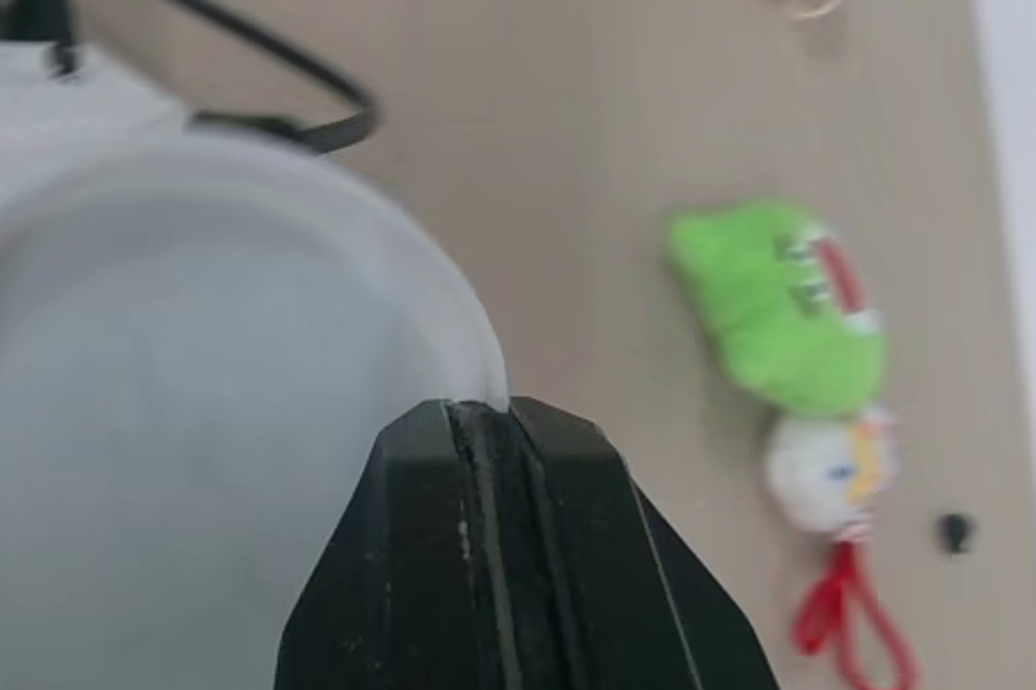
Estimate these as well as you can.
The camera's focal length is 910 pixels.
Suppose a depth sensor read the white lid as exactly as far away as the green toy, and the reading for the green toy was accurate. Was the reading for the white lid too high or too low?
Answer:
too high
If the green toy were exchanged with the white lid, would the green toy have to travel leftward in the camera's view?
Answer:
yes
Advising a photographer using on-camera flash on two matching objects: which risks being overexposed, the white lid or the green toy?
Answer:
the white lid
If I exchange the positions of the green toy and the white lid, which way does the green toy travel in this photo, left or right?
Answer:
left
